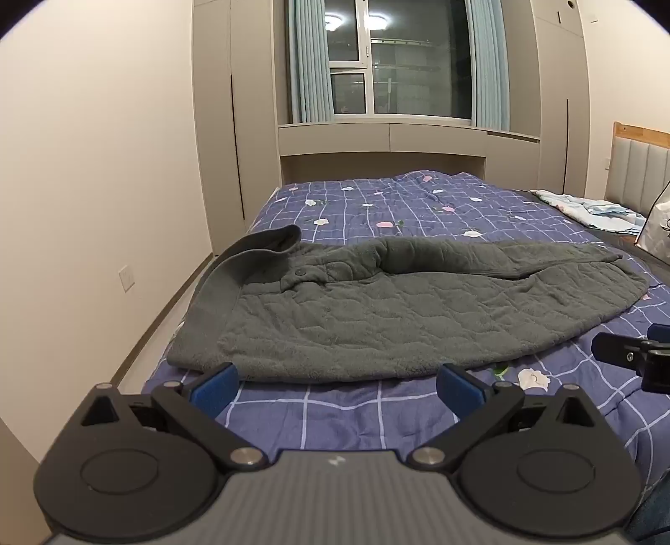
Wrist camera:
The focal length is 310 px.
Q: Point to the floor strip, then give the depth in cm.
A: column 166, row 309, 144 centimetres
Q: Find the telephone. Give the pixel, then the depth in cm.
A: Telephone not visible.
